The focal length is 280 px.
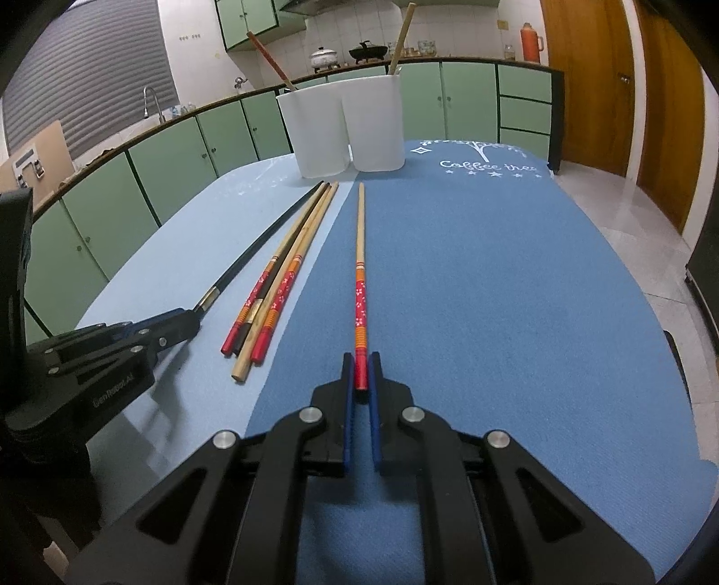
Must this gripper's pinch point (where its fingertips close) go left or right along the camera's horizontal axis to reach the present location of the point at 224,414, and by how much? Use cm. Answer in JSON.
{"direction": "left", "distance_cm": 7.0}

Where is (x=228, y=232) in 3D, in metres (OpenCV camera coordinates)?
(-0.142, -0.066, 0.268)

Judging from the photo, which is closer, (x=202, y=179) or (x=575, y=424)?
(x=575, y=424)

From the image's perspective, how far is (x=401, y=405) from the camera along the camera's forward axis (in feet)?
0.27

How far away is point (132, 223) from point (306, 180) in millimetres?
1326

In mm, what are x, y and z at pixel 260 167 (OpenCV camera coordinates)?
(-185, -235, 447)

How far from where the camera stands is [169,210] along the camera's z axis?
1.22 m

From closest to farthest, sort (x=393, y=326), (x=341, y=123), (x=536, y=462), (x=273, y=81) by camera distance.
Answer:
(x=536, y=462), (x=393, y=326), (x=341, y=123), (x=273, y=81)

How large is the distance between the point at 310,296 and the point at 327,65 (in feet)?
7.78

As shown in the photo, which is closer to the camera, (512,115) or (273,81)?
(512,115)

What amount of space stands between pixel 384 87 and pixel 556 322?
0.28 metres

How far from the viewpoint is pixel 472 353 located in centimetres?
12.4

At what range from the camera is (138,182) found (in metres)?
0.99

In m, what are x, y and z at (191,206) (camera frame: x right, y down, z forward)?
(-0.285, -0.148, 0.384)

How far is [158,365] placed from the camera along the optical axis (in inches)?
5.81

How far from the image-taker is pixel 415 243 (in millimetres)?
195

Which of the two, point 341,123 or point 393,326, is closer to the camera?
point 393,326

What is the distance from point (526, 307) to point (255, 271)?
191 mm

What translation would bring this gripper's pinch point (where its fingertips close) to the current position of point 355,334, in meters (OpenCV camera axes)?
(-0.004, -0.015, 0.015)

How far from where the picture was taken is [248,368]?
5.38 inches

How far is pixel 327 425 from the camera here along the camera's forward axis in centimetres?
7.4

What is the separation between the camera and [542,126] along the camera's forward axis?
4.131 ft

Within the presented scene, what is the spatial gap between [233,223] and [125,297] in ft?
0.51

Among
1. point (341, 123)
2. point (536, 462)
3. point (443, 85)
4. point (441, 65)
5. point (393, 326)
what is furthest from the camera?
point (443, 85)

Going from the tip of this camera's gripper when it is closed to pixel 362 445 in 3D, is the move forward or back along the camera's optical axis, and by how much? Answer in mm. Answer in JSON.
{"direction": "back", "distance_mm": 28}

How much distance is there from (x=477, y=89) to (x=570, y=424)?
1938 millimetres

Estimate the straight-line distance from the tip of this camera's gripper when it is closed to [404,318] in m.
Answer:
0.04
